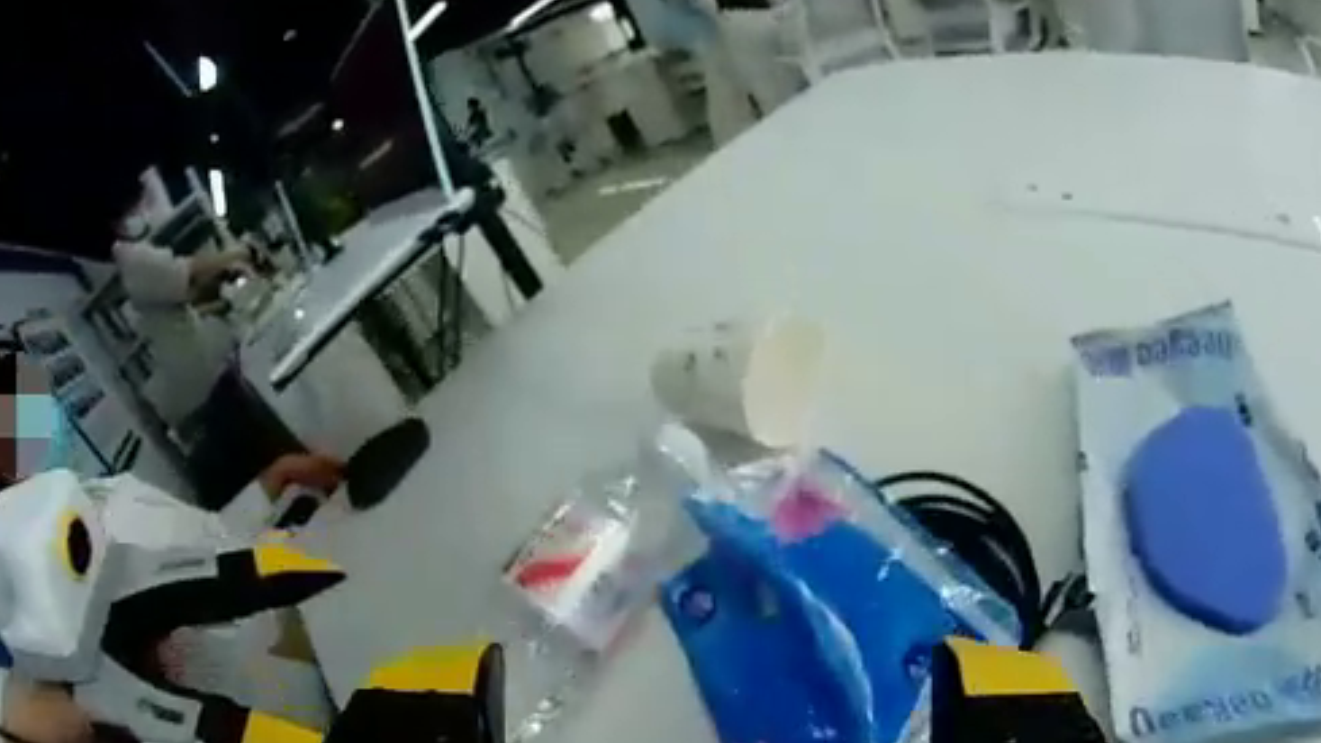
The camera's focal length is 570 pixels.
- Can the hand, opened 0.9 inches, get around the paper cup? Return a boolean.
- false
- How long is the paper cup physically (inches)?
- 3.3 inches.
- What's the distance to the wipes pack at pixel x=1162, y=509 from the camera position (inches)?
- Roughly 6.9 inches.
